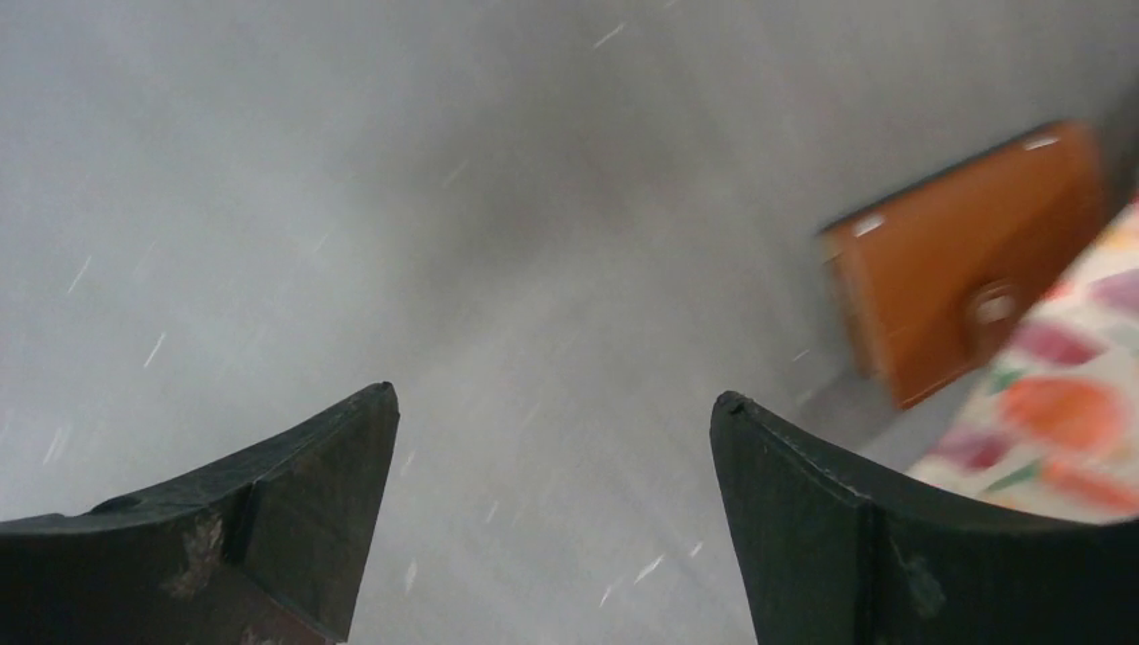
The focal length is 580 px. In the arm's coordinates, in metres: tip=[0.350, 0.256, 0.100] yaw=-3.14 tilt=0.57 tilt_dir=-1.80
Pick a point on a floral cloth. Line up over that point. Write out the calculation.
Floral cloth: pixel (1060, 444)
Spot straight below the gripper: (521, 309)
Gap right in the picture ≈ 0.149 m
Gap up in the picture ≈ -0.020 m
Picture right, in the arm's axes = (cos(yaw), sin(yaw)) = (cos(-3.14), sin(-3.14)) = (-1.000, -0.002)
Picture up, in the arm's axes = (-sin(yaw), cos(yaw)) = (0.002, -1.000)
Move = gap right × picture right + gap up × picture up = 0.149 × (-1.000, -0.002) + (-0.020) × (0.002, -1.000) = (-0.149, 0.020) m
Target = tip + move = (0.350, 0.256) + (-0.149, 0.020) = (0.201, 0.276) m
Distance to move = √((-0.149)² + 0.020²) = 0.150 m
Already lined up (within 0.02 m)? 0.150 ≥ 0.02, so no
